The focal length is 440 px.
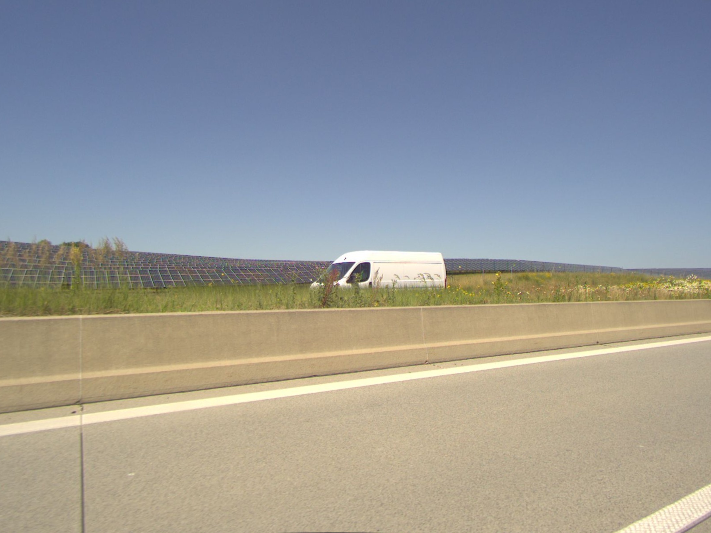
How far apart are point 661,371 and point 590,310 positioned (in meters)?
3.45

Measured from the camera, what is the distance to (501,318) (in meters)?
8.53

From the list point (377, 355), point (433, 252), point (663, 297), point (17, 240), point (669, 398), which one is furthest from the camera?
point (433, 252)

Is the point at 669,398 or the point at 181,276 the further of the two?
the point at 181,276

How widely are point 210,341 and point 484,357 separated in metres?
4.65

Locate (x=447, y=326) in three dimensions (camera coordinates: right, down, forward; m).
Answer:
(1.61, 1.01, 7.73)

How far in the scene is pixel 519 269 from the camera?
49623 millimetres

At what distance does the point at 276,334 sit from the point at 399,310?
2206 mm

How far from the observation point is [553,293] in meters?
10.1

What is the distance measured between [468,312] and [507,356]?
0.96 meters

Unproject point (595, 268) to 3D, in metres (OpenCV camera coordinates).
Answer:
(38.26, 0.25, 71.72)

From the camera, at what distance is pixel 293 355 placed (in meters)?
5.99

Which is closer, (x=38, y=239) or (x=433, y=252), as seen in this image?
(x=38, y=239)

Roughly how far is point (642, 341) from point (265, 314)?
863cm

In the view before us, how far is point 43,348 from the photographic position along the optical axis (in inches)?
177

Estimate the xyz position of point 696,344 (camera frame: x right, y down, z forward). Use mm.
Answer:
(6766, 1500, 9034)

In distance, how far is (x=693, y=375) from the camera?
262 inches

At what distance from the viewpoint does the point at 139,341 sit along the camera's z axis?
197 inches

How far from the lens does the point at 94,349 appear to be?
4.75m

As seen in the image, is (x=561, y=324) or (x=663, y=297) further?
(x=663, y=297)

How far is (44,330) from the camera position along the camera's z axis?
4513mm

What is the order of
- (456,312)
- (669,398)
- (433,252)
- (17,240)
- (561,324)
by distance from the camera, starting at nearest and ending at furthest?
(17,240), (669,398), (456,312), (561,324), (433,252)

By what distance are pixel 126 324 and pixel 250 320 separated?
1.53 metres
